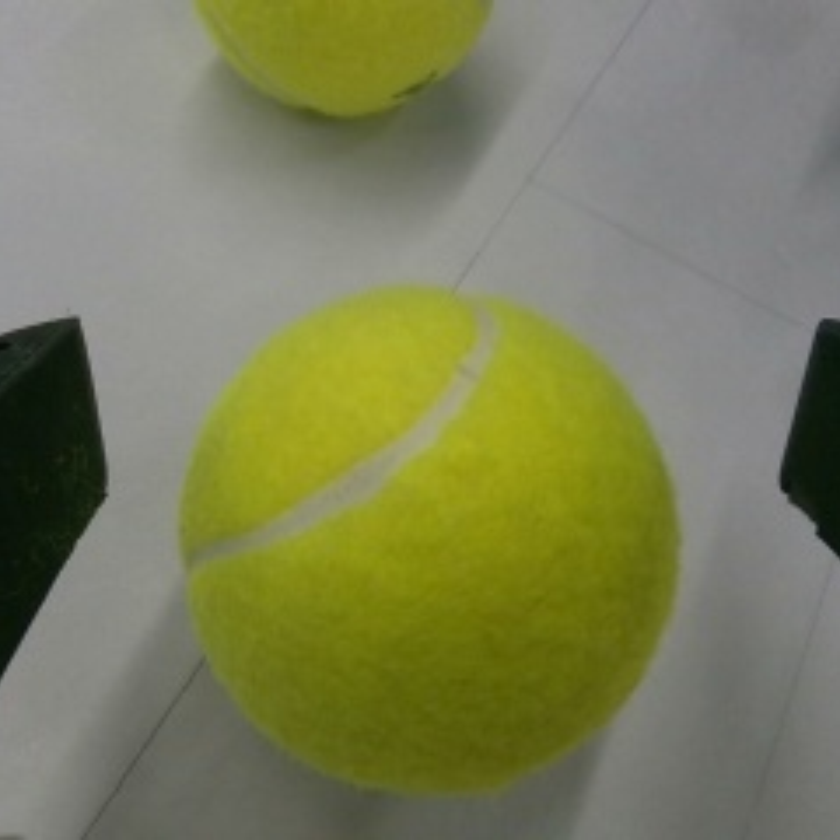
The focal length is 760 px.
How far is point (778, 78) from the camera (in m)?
0.204
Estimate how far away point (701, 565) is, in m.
0.144
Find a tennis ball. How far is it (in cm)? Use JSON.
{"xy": [428, 526], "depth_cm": 7.8}
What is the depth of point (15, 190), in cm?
16.1
